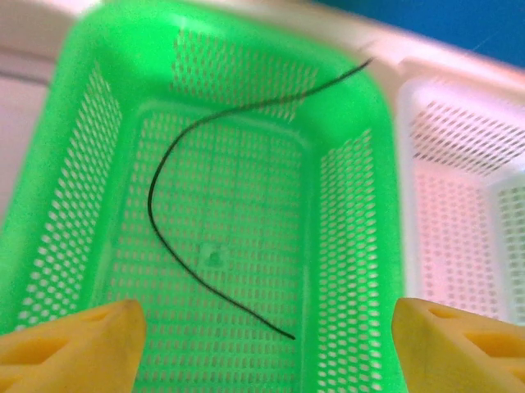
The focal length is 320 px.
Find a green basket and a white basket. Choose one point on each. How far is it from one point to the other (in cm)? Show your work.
Green basket: pixel (276, 196), depth ≈ 33.5 cm
White basket: pixel (465, 133), depth ≈ 36.2 cm
Difference across the image ≈ 22.7 cm
Depth difference = 36.2 - 33.5 = 2.7 cm
Distance = sqrt(difference across the image^2 + depth difference^2) = sqrt(22.7^2 + 2.7^2) = 22.9 cm
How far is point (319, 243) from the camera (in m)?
0.323
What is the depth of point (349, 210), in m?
0.300
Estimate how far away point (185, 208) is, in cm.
30.3
